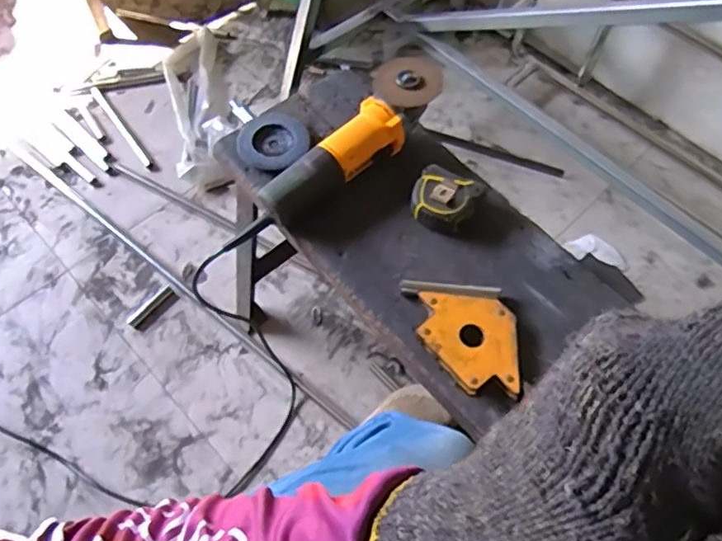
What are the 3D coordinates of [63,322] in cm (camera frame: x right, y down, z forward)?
(-53.3, 9.1, 108.5)

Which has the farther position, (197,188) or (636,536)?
(197,188)

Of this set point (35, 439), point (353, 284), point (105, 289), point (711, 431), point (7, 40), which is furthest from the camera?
point (7, 40)

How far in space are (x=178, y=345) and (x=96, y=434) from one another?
0.190m

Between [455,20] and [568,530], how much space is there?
1.094 meters

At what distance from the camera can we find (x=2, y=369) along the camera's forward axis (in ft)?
3.389

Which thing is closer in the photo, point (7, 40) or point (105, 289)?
point (105, 289)

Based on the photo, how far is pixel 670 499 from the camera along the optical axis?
0.135m

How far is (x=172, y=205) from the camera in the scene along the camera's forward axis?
3.987 feet

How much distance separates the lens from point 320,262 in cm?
74.2

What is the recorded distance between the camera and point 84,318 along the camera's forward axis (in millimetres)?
1086

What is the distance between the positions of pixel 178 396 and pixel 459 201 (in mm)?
604

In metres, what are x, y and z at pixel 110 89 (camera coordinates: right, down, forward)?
(-0.558, -0.405, 1.327)

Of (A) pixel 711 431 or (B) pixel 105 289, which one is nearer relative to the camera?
(A) pixel 711 431

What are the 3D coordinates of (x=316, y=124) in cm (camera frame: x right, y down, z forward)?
(-6.3, -20.4, 83.6)

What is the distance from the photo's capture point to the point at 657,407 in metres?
0.132

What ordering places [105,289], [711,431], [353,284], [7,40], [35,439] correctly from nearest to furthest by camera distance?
[711,431]
[353,284]
[35,439]
[105,289]
[7,40]

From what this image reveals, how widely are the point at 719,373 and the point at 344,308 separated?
1009 mm

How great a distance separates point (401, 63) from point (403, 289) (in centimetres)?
28.7

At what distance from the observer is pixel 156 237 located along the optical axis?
1.191 metres

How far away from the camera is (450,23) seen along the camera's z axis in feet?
3.610

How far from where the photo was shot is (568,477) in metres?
0.142

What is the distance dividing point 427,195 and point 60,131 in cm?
88.4
